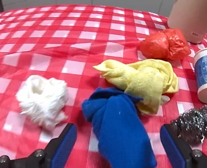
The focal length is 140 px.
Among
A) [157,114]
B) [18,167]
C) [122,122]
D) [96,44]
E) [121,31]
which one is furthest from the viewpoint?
[121,31]

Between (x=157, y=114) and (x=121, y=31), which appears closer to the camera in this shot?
(x=157, y=114)

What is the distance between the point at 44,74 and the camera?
0.21 m

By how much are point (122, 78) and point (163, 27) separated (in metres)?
0.29

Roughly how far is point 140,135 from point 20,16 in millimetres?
485

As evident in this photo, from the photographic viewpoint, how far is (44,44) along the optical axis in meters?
0.26

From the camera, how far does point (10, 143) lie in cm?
13.6

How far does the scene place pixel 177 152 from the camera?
0.07 m

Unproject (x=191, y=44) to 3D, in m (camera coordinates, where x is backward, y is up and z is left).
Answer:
(-0.310, 0.113, -0.240)

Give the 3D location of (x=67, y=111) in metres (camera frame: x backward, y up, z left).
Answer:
(-0.173, -0.036, 0.048)

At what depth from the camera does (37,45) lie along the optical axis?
0.26 m

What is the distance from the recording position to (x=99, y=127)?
0.12 meters

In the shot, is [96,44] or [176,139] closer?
[176,139]

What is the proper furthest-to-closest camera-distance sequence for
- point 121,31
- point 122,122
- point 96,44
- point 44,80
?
point 121,31
point 96,44
point 44,80
point 122,122

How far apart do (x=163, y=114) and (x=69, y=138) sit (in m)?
0.14

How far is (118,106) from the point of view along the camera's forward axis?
13.1 cm

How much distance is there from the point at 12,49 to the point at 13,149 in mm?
219

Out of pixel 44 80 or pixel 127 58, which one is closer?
pixel 44 80

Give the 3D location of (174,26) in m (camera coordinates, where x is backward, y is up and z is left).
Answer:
(-0.320, 0.166, -0.196)

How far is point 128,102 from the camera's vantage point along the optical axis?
13.5 cm

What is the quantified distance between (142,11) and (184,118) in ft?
1.31

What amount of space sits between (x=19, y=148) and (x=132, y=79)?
0.544 ft

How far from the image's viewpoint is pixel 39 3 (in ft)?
4.33
